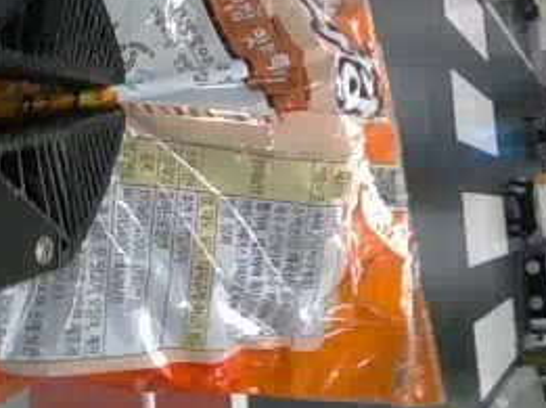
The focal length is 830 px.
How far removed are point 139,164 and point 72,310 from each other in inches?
1.35

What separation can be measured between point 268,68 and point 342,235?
45mm

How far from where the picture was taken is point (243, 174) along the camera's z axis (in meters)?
0.199

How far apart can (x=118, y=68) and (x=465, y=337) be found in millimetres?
5343

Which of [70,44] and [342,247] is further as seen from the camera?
[342,247]

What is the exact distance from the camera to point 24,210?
0.486ft

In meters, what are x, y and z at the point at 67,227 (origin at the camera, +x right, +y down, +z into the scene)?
(-0.037, 0.004, 0.160)

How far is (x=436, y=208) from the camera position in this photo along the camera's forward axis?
5.002m

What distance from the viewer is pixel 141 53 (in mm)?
189

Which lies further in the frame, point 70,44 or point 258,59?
point 258,59

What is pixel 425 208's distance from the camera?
4.823m

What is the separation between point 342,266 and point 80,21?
0.088 m

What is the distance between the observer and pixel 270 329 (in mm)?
204

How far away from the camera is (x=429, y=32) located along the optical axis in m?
5.217

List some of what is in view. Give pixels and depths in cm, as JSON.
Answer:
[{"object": "orange bag", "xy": [289, 224], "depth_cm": 20.3}]

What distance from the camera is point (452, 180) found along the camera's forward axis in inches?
213.75

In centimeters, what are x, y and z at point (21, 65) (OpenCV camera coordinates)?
(-4.2, -2.4, 14.6)
